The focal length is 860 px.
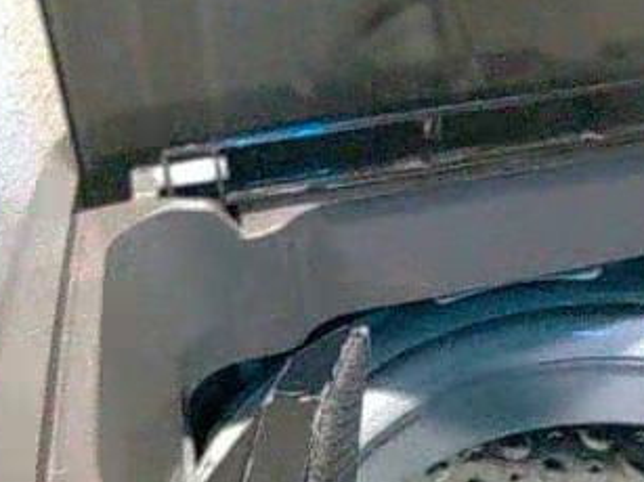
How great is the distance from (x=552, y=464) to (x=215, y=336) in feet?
0.947

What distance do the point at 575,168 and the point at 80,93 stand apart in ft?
0.808

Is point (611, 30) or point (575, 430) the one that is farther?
point (575, 430)

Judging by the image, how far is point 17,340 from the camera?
280mm

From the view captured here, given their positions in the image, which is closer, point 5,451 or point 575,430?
point 5,451

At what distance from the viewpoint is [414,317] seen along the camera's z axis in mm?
487

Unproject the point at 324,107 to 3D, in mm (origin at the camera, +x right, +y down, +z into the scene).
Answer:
(1, -68, 433)

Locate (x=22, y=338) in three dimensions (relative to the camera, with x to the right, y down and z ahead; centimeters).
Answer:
(-9.5, 3.1, 28.1)

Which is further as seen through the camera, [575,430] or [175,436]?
[575,430]

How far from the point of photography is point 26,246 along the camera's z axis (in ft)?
1.147

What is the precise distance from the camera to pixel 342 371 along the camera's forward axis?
92 millimetres

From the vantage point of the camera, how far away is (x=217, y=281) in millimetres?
401

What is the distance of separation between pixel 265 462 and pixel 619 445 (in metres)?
0.547

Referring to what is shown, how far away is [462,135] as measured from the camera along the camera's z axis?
1.420ft

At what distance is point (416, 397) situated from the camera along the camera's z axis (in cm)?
50.8

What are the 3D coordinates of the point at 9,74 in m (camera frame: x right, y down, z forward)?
(-0.194, -0.104, 0.550)

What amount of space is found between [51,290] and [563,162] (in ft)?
0.844

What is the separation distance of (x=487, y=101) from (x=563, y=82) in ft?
0.168

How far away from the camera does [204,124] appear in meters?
0.422

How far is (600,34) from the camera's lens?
17.42 inches

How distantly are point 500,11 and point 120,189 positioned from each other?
208 millimetres

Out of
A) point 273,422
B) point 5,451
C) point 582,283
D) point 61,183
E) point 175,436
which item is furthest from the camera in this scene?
point 582,283

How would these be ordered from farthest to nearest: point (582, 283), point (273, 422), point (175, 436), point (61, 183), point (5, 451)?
point (582, 283) → point (61, 183) → point (175, 436) → point (5, 451) → point (273, 422)
